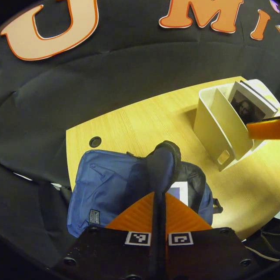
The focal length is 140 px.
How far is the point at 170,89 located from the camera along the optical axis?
0.642 meters

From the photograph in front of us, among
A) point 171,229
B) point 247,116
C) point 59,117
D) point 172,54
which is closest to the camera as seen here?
point 171,229

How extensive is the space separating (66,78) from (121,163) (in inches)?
14.93

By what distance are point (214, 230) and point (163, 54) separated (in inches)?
21.88

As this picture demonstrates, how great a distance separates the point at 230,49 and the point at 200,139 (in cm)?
53.7

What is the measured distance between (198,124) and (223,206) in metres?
0.341

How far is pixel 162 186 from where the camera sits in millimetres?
145

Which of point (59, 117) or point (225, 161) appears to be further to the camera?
point (59, 117)

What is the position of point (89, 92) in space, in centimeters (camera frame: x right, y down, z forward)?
(-20.2, -21.1, 49.7)

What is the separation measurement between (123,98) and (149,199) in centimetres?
55.9

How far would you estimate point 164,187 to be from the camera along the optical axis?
0.143 meters

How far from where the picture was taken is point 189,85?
2.119 ft

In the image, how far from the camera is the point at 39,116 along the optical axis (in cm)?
46.6

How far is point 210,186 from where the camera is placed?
392 millimetres

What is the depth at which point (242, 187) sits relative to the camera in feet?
1.184

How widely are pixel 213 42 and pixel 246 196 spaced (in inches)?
27.33

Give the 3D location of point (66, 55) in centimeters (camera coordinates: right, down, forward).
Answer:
(-23.8, -29.3, 30.9)

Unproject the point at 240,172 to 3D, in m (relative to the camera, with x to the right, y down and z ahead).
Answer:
(0.357, 0.135, 0.391)

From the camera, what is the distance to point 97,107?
1.950ft

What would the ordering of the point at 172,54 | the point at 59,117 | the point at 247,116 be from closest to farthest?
the point at 247,116, the point at 172,54, the point at 59,117

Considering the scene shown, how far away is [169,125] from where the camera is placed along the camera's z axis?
0.564 metres

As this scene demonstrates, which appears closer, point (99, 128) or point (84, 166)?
point (84, 166)

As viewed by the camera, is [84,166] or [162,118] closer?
[84,166]
